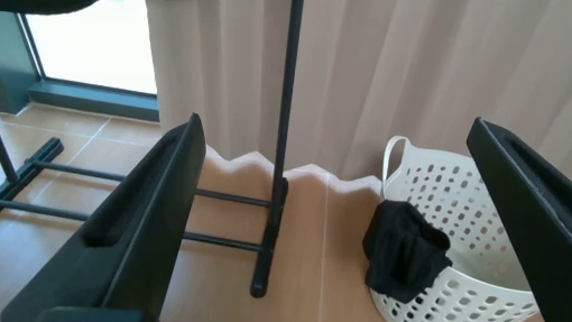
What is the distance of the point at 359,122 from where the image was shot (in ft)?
3.52

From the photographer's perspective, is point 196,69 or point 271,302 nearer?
point 271,302

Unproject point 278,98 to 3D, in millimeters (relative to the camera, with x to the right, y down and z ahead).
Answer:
(-20, -189, 1092)

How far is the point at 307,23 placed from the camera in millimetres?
919

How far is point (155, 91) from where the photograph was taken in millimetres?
1463

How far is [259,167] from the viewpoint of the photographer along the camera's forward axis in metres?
1.29

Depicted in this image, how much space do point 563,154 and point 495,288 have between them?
0.73 meters

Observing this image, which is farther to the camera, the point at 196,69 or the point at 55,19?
the point at 55,19

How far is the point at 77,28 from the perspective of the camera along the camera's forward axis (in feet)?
4.32

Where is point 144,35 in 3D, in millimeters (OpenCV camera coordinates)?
(-504, -449, 1312)

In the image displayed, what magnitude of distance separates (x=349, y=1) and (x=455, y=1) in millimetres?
262

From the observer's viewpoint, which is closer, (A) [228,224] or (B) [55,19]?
(A) [228,224]

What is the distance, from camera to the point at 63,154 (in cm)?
123.6

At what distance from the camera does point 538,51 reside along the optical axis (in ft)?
2.89

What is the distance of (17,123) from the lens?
133.1 centimetres

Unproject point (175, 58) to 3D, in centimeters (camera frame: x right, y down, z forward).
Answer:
(-31.2, -29.0, 104.3)

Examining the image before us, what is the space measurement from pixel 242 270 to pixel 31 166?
729 mm

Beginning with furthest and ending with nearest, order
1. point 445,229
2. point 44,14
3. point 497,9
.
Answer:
1. point 445,229
2. point 497,9
3. point 44,14

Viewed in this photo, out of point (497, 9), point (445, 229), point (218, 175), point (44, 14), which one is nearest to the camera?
point (44, 14)

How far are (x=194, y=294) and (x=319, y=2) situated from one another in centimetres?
78.3

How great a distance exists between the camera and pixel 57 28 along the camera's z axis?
1.32m

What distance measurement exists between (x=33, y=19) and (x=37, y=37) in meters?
0.07

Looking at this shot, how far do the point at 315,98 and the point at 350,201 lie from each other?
36.5cm
